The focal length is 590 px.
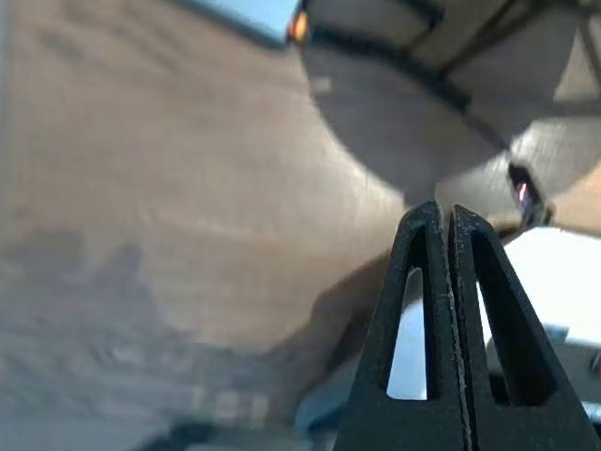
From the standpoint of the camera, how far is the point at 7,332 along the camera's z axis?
81.4 cm

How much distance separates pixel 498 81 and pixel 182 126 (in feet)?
1.40

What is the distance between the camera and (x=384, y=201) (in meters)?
0.81

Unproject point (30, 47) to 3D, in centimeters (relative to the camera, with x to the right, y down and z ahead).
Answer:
(-31.9, -21.4, 77.5)

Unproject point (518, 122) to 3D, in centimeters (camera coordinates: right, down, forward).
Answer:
(30.4, -14.5, 79.0)

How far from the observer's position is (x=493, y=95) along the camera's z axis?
0.79 metres

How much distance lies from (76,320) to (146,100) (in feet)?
0.97

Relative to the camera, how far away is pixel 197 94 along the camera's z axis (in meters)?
0.79

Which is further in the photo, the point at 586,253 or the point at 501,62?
the point at 501,62

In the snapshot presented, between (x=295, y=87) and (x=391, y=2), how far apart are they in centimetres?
17.0

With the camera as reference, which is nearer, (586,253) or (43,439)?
(586,253)

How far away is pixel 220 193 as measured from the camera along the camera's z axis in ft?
2.62

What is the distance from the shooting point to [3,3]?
760 millimetres

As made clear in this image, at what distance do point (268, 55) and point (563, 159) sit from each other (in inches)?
16.89

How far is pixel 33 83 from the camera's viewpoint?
2.558 feet

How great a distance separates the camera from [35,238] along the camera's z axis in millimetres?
802

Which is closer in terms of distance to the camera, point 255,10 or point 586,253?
point 586,253

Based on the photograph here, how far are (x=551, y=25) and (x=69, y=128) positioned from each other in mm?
651

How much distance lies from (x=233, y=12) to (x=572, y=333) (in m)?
0.51

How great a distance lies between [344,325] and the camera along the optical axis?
32.49 inches

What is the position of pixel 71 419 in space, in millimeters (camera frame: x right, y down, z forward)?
(-296, 256, 826)
